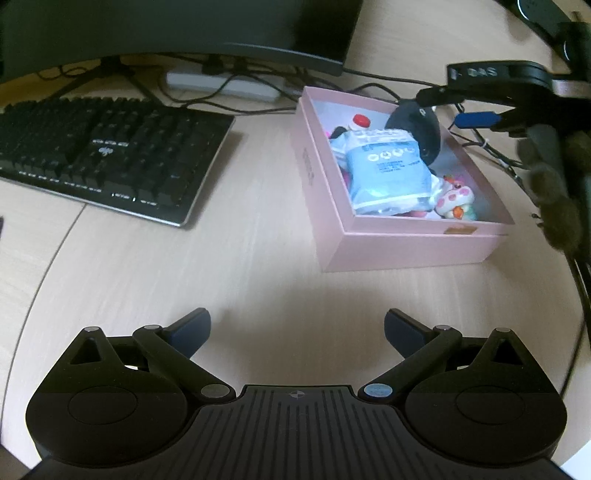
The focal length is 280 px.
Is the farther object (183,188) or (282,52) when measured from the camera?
(282,52)

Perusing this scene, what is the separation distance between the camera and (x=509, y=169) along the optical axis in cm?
44.7

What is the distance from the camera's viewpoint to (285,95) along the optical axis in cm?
37.7

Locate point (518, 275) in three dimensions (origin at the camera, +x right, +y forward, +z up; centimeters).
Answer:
(29.4, 27.6, -4.2)

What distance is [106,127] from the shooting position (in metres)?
0.215

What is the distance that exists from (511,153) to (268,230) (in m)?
0.548

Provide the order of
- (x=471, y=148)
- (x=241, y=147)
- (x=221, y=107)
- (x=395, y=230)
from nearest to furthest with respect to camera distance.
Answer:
(x=395, y=230)
(x=241, y=147)
(x=221, y=107)
(x=471, y=148)

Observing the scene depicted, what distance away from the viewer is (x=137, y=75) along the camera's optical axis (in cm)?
33.8

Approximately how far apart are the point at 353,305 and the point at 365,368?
0.051m

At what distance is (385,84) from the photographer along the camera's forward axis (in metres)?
0.382

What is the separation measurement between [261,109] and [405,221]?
27.3 centimetres

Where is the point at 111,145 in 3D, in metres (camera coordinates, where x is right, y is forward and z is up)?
(-0.177, 0.209, 0.095)

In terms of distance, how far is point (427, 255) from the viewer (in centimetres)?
22.5

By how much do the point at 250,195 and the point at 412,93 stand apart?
0.347 meters

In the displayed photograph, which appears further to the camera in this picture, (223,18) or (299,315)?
(223,18)

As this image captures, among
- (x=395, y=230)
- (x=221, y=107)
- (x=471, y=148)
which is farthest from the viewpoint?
(x=471, y=148)

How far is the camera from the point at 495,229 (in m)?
0.213

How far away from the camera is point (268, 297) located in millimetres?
198

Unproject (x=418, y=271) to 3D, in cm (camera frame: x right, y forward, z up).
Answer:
(11.5, 24.1, -2.6)

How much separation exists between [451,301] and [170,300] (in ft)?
0.799

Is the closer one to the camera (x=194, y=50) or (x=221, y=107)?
(x=194, y=50)

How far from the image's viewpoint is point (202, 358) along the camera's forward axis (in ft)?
0.531
